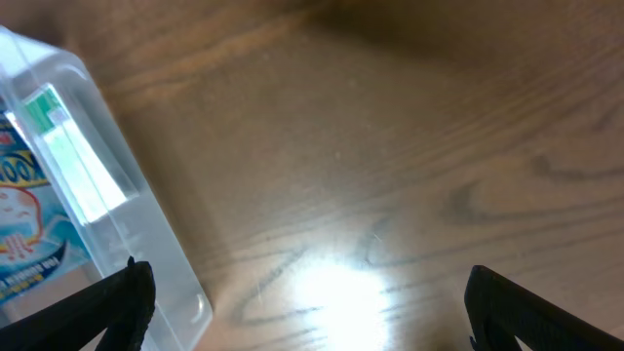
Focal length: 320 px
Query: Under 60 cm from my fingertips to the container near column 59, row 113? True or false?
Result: True
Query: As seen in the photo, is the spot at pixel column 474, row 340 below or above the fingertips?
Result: Below
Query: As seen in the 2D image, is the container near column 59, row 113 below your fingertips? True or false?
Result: False
